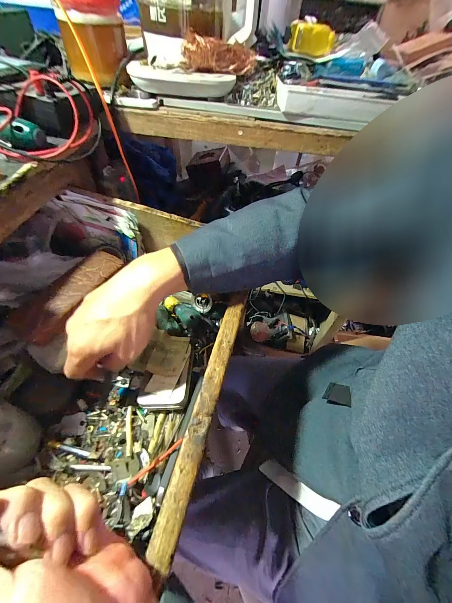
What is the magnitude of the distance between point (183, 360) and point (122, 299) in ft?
0.407

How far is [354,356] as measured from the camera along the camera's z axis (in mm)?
432

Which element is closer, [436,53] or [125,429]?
[125,429]

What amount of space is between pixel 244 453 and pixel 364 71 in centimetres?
67.8

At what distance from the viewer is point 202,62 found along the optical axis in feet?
1.245

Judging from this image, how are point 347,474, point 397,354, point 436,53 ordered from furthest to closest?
point 436,53, point 347,474, point 397,354

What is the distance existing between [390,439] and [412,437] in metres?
0.014

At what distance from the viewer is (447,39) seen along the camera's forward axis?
174.0cm

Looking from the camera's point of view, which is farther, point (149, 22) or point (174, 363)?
point (149, 22)

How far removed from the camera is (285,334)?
80.3 cm

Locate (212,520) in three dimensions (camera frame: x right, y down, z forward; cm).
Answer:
(-1.9, 31.1, 35.6)

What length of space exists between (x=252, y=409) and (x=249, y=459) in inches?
3.20

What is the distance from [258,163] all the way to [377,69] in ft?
1.352

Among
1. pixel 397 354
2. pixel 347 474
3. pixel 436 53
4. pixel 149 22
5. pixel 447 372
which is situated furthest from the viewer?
pixel 436 53

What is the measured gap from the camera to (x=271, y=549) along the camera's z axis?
12.96 inches

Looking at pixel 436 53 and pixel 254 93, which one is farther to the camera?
pixel 436 53

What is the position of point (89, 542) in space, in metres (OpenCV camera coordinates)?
(-0.085, 0.150, 0.156)

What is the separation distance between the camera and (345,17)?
1848 millimetres

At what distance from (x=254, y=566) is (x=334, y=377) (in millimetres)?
278

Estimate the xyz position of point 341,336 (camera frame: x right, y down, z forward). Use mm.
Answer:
(374, 112, 811)

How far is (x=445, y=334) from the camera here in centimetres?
16.2

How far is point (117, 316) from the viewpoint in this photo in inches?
9.46

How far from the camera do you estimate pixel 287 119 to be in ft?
1.242
